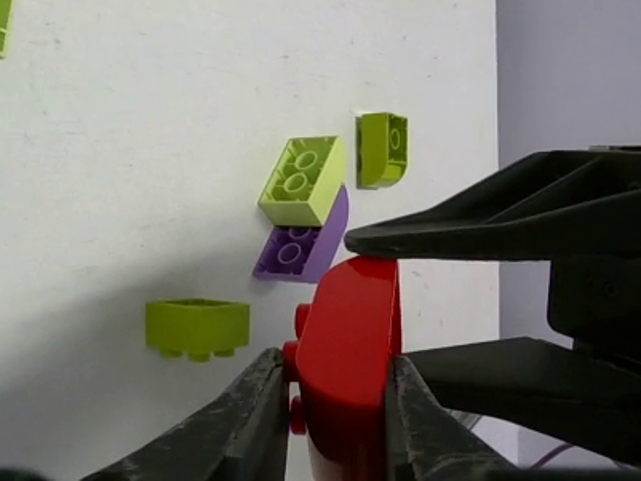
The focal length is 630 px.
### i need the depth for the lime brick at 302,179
0.34 m

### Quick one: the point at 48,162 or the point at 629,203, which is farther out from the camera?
the point at 48,162

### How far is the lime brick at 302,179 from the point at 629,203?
0.21 m

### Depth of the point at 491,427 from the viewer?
0.70 m

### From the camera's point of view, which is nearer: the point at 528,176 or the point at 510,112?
the point at 528,176

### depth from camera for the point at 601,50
0.67 m

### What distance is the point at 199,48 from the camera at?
0.30 m

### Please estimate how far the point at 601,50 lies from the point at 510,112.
0.11 m

